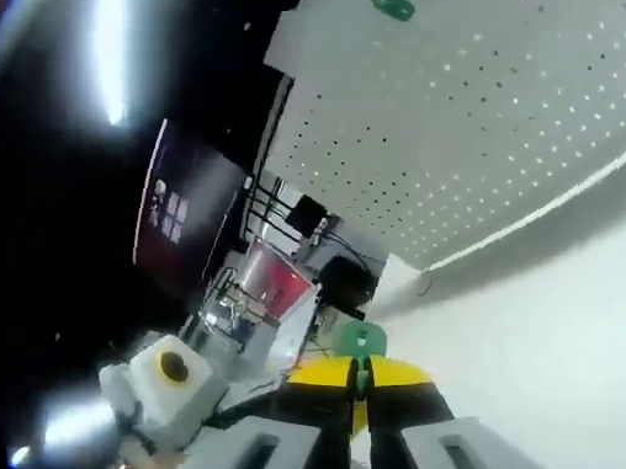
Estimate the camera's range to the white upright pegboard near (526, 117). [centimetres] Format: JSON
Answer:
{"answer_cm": 18.7}
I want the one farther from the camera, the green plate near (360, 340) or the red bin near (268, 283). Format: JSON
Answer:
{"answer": "red bin"}
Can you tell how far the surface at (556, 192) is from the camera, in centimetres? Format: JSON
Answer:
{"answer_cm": 22.0}
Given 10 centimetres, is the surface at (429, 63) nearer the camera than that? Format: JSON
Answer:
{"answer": false}
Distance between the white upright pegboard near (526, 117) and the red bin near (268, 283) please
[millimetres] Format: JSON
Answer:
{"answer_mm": 828}
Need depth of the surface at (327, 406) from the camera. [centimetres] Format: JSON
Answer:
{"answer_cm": 6.5}
